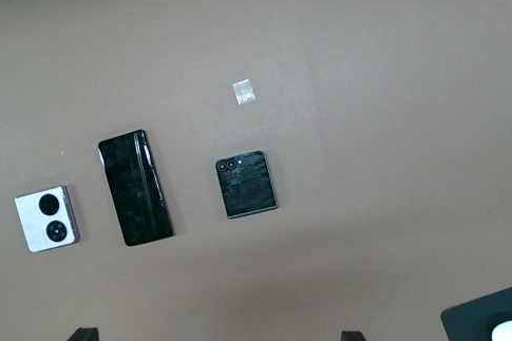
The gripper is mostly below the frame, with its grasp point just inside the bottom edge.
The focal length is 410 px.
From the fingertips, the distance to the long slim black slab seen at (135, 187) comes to 44.6 centimeters.
